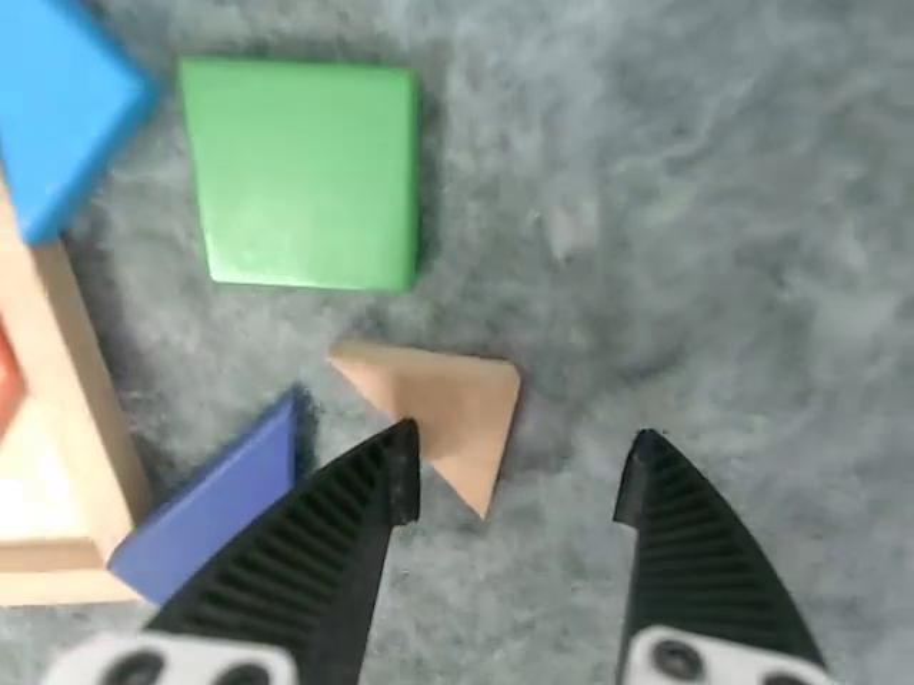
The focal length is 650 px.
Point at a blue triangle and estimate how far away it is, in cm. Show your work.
Pixel: (252, 474)
Edge pixels: (129, 585), (294, 435)
Size in the image = √((294 - 129)² + (585 - 435)²) = 223 px
Actual size ≈ 4.5 cm
Depth = focal length × actual size / size in the image = 650 × 4.5 / 223 = 13.1 cm
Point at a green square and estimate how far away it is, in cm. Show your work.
Pixel: (306, 149)
Edge pixels: (196, 173), (416, 175)
Size in the image = √((416 - 196)² + (175 - 173)²) = 220 px
Actual size ≈ 3.5 cm
Depth = focal length × actual size / size in the image = 650 × 3.5 / 220 = 10.3 cm
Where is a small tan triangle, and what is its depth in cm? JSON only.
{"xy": [461, 398], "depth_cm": 12.3}
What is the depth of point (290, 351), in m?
0.126
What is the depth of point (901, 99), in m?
0.100
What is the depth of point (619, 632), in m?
0.152
